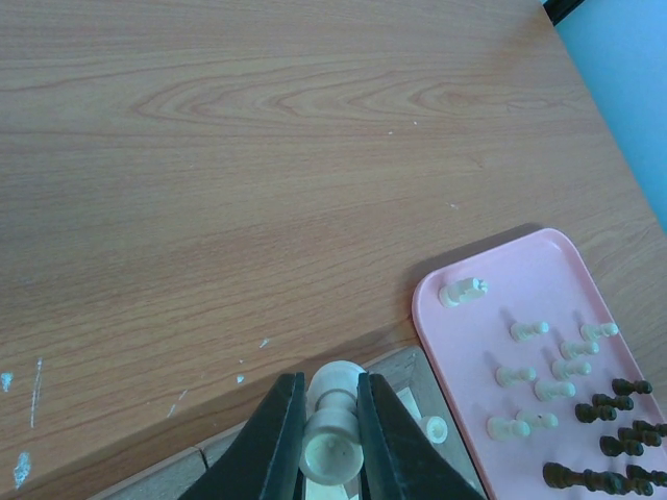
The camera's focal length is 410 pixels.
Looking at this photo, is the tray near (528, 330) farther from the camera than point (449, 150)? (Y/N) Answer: N
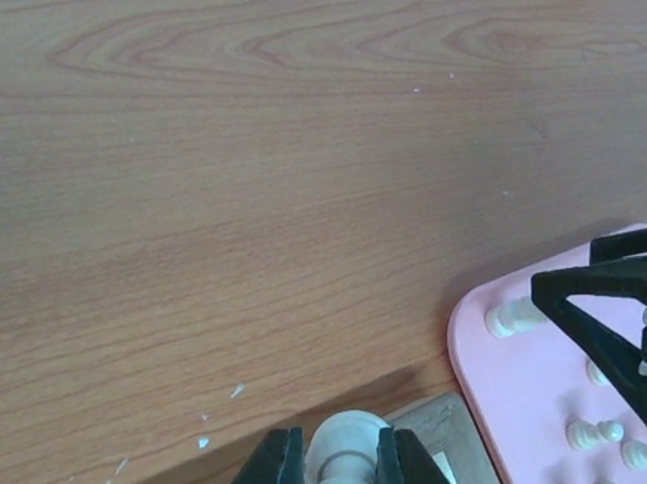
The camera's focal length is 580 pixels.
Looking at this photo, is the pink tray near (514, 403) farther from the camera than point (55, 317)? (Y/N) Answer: Y
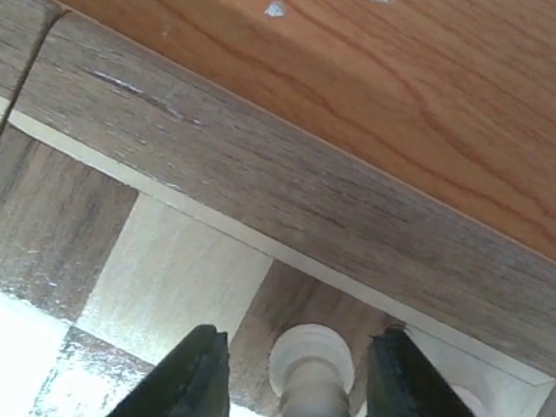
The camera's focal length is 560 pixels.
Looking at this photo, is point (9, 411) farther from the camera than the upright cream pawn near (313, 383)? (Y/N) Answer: Y
